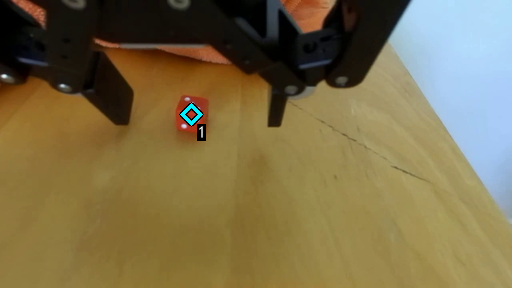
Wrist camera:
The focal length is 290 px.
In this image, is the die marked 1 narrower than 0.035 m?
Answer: yes
